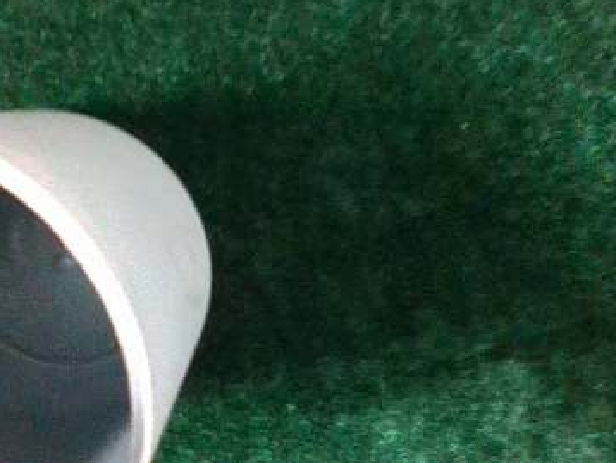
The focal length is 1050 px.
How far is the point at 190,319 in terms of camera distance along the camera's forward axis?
179mm

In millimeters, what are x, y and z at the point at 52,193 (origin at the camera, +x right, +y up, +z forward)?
(-31, 5, 127)

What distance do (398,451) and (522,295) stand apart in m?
0.045

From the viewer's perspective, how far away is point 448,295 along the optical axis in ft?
0.767

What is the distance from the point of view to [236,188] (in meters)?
0.231

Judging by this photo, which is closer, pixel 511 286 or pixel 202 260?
pixel 202 260

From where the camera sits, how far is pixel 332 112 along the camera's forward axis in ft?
0.750

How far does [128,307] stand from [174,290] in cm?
3.7

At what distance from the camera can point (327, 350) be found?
23.6 centimetres

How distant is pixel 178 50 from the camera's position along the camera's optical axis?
0.227 metres

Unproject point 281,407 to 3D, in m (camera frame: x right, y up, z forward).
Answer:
(-0.006, -0.040, 0.238)

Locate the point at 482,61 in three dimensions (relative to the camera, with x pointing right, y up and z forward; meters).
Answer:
(0.037, 0.037, 0.227)

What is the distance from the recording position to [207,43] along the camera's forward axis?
0.743ft

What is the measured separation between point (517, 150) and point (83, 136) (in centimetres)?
9.9

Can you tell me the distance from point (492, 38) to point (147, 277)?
0.113 metres

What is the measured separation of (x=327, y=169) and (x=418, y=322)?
40 mm

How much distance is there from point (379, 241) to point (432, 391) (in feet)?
0.119

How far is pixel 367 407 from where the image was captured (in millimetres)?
238

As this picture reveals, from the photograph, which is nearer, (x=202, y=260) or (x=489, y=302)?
(x=202, y=260)

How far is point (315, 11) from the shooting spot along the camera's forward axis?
22.6 cm
